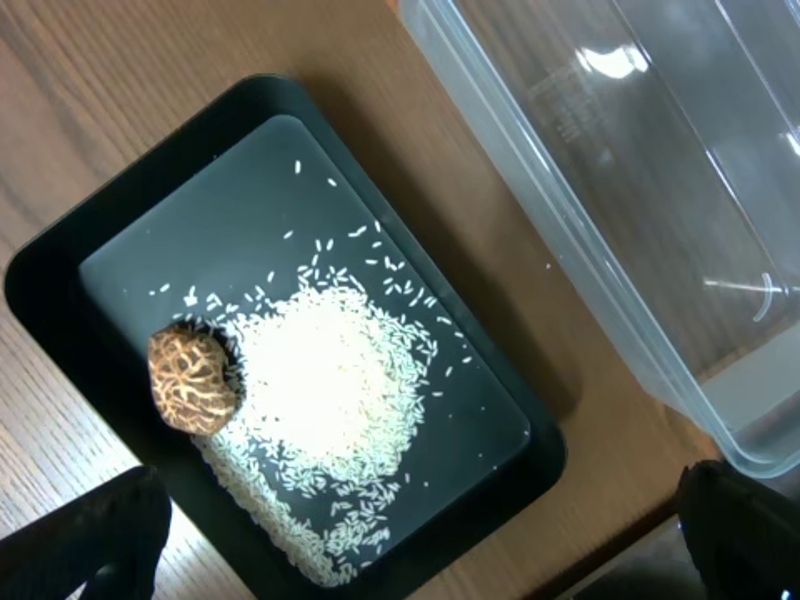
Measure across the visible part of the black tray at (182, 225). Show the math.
Actual span: about 28.4 cm
Edges: (131, 167), (439, 567)
Apparent span = sqrt((439 - 131)^2 + (567 - 167)^2) = 505 px
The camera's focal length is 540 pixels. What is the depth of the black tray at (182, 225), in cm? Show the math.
Depth = focal length * actual span / apparent span = 540 * 28.4 / 505 = 30.4 cm
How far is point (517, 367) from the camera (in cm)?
33.4
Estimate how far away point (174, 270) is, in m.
0.31
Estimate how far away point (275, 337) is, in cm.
32.0
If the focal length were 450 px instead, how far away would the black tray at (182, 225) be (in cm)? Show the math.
Depth = focal length * actual span / apparent span = 450 * 28.4 / 505 = 25.3 cm
